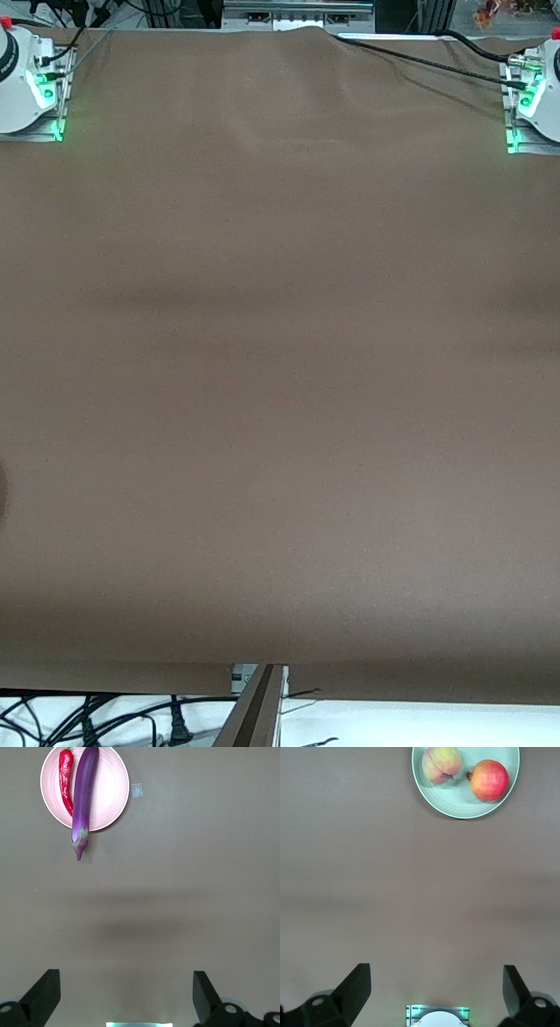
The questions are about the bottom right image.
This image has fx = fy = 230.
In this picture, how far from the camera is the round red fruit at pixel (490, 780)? 43 cm.
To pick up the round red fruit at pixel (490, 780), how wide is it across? 8 cm.
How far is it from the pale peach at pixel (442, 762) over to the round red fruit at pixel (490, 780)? 10 cm.
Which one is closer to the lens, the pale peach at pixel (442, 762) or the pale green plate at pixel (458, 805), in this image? The pale peach.
